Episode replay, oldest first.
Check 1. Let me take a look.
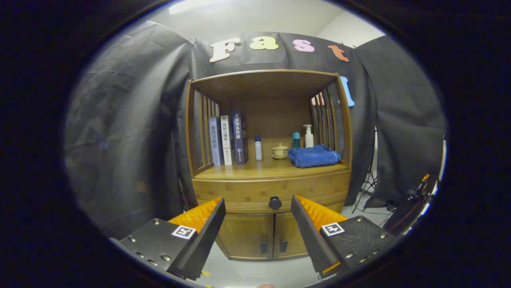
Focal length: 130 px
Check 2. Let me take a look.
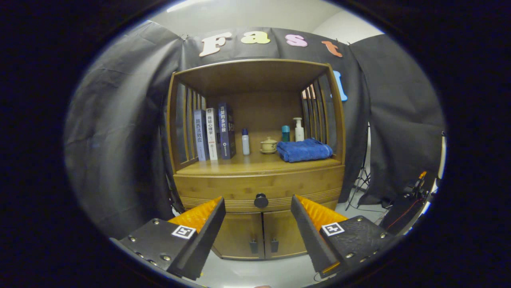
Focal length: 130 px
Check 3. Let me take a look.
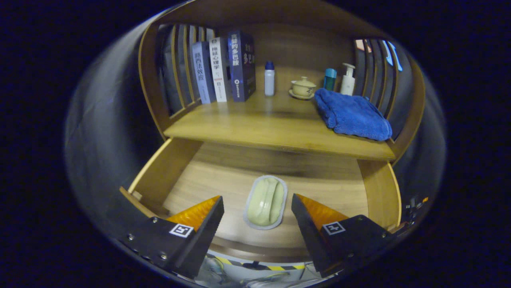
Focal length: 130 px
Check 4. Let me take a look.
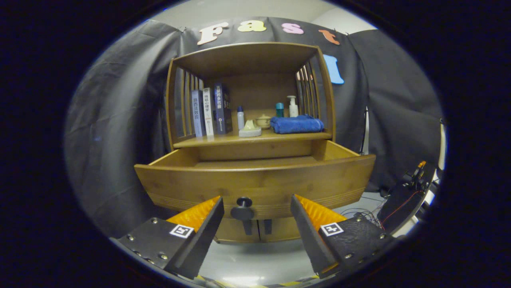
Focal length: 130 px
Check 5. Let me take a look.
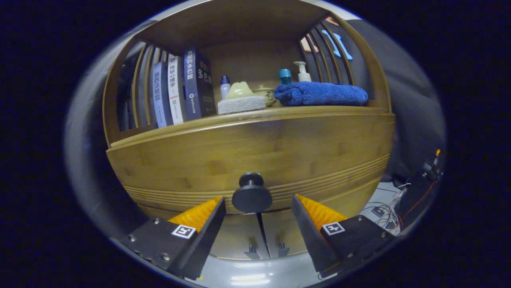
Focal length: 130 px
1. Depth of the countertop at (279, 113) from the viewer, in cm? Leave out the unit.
13.1
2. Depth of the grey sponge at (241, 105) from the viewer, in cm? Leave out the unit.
16.9
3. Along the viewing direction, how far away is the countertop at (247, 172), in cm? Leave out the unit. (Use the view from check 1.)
44.3
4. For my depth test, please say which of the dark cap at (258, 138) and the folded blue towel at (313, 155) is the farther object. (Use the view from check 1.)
dark cap
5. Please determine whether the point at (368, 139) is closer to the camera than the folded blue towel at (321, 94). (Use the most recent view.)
yep
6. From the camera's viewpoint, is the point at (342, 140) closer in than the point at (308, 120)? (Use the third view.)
yep
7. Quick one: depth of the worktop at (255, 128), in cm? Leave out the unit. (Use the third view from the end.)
24.9
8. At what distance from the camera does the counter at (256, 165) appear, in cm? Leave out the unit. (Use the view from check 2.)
41.2
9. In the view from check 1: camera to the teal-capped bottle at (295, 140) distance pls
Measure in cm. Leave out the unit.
62.3
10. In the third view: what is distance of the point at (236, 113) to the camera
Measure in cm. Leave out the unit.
30.1
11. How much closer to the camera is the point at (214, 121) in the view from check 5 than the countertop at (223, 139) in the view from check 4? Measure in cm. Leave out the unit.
27.6
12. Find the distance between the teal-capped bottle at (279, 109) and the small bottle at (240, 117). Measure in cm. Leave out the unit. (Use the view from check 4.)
19.3
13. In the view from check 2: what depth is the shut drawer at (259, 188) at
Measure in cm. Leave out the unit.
34.1
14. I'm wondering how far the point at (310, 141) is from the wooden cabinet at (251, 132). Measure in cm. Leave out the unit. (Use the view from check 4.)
25.0
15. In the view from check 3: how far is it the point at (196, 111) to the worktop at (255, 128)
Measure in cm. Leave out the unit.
20.0
